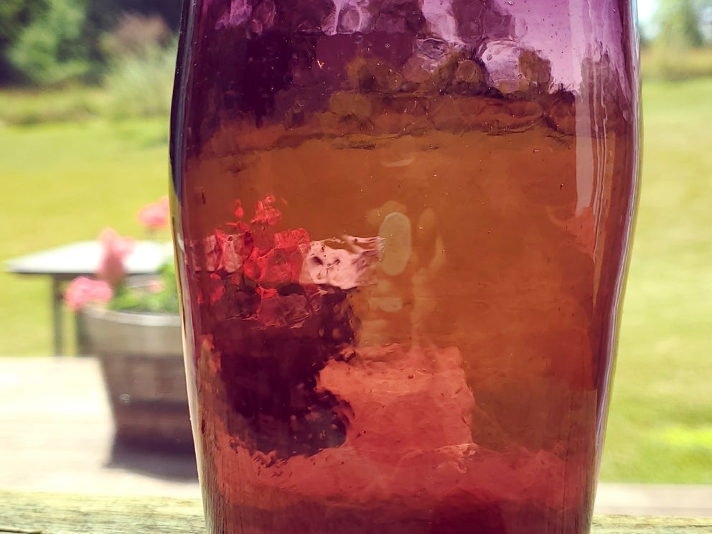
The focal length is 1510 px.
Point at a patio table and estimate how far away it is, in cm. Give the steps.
Location: (82, 268)
Opposite edges: (7, 271), (170, 247)
Size in pixels = √((170 − 7)² + (271 − 247)²) = 165 px
Physical size ≈ 45.7 cm
Distance = focal length × physical size / size in pixels = 1510 × 45.7 / 165 = 418.2 cm
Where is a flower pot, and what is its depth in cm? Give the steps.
Location: (143, 375)
Opposite edges: (119, 311), (170, 449)
Size in pixels = √((170 − 119)² + (449 − 311)²) = 147 px
Physical size ≈ 32.8 cm
Distance = focal length × physical size / size in pixels = 1510 × 32.8 / 147 = 336.9 cm
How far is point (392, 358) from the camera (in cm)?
129.7
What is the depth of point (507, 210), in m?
1.298
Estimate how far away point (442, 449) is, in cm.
130.2
